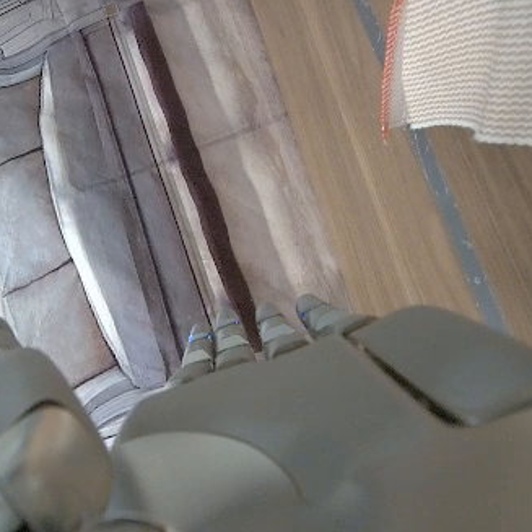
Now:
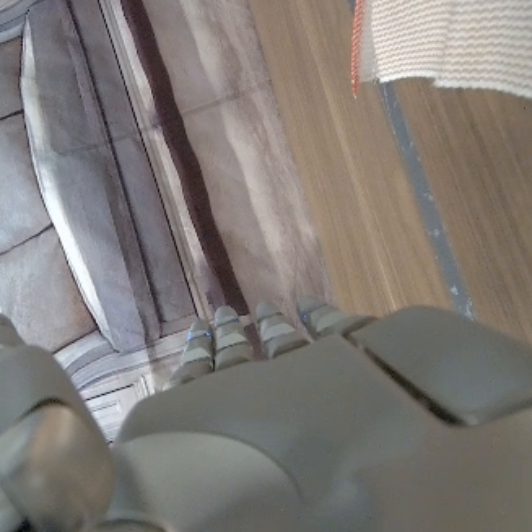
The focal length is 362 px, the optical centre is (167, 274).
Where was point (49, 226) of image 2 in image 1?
[68, 261]
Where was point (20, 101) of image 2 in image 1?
[39, 138]
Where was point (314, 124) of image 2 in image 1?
[336, 159]
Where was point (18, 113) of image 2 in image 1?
[37, 149]
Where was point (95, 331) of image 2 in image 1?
[114, 366]
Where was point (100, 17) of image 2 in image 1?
[116, 55]
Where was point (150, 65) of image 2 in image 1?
[166, 100]
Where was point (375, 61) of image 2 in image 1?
[405, 108]
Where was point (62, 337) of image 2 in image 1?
[81, 373]
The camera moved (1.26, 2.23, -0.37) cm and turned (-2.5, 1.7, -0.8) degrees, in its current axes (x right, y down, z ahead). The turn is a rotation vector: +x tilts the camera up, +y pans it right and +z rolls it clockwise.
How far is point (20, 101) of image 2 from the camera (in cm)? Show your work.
Same point in image 1: (39, 138)
Lens distortion: small, but non-square pixels can throw off triangulation
Depth ≈ 59.5 cm
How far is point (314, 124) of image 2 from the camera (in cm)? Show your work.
Same point in image 1: (336, 159)
Lens distortion: small, but non-square pixels can throw off triangulation
Depth ≈ 42.1 cm
